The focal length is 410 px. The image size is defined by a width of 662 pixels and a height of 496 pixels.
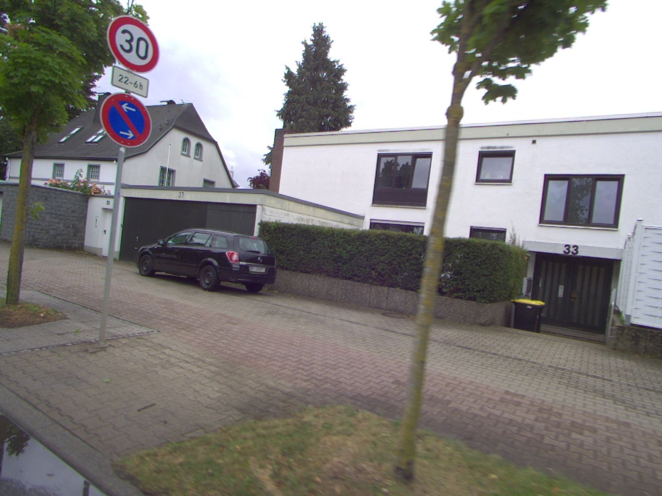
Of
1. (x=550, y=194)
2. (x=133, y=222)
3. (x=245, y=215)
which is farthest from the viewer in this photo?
(x=133, y=222)

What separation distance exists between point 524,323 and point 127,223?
599 inches

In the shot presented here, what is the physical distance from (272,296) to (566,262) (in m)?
9.87

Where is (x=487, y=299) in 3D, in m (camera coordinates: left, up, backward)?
(-3.45, -1.10, -8.78)

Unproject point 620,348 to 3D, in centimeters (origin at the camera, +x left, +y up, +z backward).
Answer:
(-544, -182, -731)

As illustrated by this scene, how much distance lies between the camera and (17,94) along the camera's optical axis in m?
6.03

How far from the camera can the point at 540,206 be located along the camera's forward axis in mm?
13804

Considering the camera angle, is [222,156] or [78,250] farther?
[222,156]

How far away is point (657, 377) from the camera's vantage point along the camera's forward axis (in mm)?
5825

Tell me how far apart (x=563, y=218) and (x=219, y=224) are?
38.2 feet

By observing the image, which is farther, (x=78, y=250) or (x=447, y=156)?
(x=78, y=250)

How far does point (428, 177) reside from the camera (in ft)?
53.7

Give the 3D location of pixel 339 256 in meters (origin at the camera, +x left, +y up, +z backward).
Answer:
(-0.23, -0.22, -10.97)

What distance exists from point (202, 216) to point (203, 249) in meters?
4.61

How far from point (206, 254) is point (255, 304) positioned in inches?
86.0

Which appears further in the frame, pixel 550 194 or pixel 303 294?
pixel 550 194

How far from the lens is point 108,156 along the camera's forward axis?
28202 millimetres

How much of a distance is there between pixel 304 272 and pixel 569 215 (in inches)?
359

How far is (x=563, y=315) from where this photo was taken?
13.3 meters

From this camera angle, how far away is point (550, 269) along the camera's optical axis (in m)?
13.6

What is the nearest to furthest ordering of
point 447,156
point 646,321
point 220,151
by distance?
point 447,156, point 646,321, point 220,151

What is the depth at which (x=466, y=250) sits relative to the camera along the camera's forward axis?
9041mm

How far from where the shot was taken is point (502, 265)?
28.9 feet
